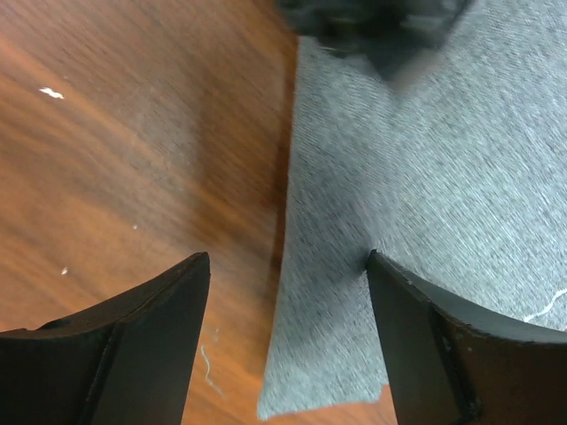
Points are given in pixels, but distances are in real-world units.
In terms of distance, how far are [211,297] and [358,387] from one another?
10.9cm

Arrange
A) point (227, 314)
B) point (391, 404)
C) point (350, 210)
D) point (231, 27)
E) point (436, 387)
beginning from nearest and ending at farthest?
point (436, 387) < point (231, 27) < point (350, 210) < point (227, 314) < point (391, 404)

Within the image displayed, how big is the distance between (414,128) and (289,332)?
12.7cm

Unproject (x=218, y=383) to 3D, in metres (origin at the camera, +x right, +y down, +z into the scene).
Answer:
(-0.045, 0.102, 0.214)

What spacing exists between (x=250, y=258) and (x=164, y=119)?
0.079m

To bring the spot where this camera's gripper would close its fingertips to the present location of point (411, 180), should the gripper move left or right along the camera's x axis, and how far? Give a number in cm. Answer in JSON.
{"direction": "right", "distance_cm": 6.0}

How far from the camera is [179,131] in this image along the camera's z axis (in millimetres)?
155

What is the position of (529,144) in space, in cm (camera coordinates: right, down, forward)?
(11.5, -3.5, 16.6)

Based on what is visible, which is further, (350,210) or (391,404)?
(391,404)

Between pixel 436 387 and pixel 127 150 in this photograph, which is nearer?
pixel 436 387

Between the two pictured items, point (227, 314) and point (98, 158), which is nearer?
point (98, 158)

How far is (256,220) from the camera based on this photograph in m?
0.173

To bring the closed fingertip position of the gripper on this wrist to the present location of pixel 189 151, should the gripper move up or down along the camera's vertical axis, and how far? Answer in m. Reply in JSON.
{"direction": "up", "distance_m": 0.048}

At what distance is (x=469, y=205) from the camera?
17.7cm

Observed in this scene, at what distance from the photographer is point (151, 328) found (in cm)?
8.9

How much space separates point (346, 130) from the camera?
15.9 cm

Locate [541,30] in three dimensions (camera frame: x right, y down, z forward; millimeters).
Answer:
(107, -80, 147)

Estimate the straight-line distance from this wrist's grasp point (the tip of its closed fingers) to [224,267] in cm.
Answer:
4.8

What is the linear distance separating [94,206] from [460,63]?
18.0cm

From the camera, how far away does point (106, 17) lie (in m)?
0.136

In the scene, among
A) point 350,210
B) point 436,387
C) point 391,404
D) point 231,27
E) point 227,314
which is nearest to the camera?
point 436,387

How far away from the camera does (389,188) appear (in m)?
0.171

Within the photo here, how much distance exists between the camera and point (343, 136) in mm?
160

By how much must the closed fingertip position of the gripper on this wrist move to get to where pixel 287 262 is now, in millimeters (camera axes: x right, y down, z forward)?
(0, 5, 34)

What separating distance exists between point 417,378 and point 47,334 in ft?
0.287

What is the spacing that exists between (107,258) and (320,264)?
0.359ft

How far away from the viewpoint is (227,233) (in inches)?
6.90
